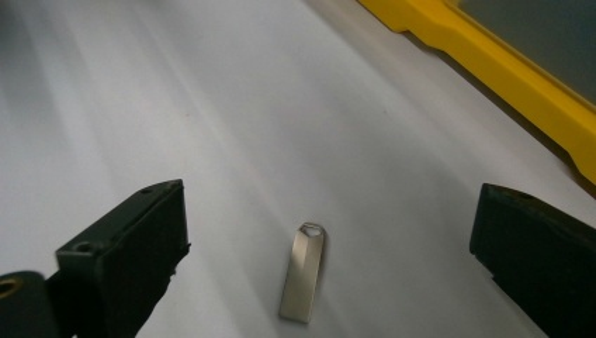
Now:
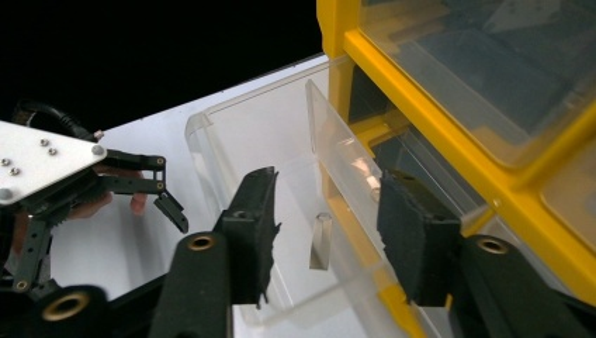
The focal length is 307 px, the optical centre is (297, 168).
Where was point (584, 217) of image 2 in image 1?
out of view
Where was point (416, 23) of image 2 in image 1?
out of view
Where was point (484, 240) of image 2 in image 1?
on the gripper
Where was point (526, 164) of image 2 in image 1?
out of view
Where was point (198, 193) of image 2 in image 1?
out of view
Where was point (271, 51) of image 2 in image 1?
out of view
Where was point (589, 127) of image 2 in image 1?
out of view
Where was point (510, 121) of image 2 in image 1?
out of view
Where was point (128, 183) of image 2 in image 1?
out of view
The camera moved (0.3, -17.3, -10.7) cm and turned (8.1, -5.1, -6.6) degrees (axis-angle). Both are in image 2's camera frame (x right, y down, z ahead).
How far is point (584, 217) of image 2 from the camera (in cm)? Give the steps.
Match in image 1: out of view, so can't triangulate
Depth by eye ≈ 9.8 cm
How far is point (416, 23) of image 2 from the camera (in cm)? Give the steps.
Match in image 1: out of view, so can't triangulate
Depth by eye ≈ 13.6 cm
